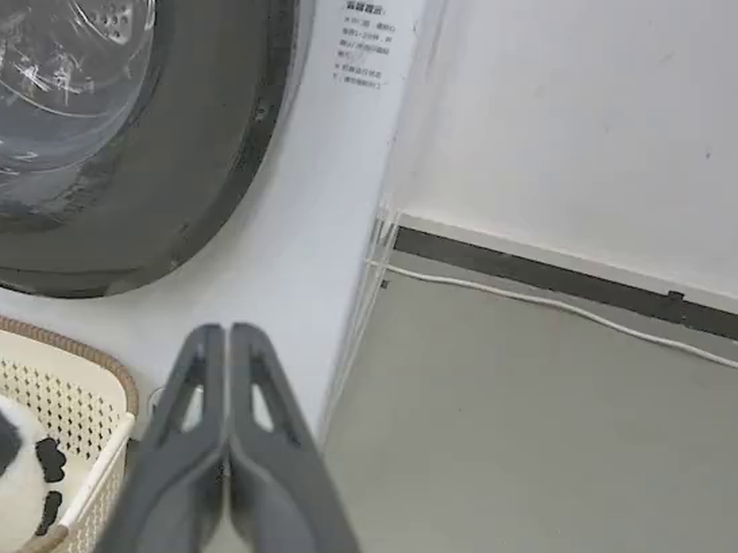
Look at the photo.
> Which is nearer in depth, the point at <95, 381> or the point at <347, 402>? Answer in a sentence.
Pretty sure it's the point at <95, 381>.
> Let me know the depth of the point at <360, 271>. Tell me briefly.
Around 482 millimeters.
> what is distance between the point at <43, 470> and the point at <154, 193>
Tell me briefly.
roughly 292 millimeters
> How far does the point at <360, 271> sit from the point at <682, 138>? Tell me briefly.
Roughly 606 millimeters.
